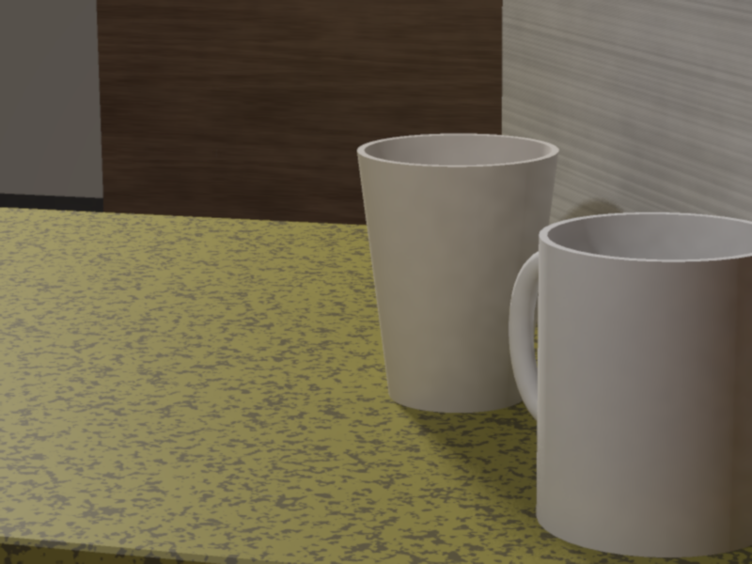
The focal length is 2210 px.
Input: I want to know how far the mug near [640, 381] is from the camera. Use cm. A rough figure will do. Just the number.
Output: 78
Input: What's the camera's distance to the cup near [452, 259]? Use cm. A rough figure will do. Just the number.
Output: 96
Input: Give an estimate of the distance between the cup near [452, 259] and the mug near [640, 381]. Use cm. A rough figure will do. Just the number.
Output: 19
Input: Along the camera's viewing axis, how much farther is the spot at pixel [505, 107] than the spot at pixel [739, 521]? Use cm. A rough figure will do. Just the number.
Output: 35
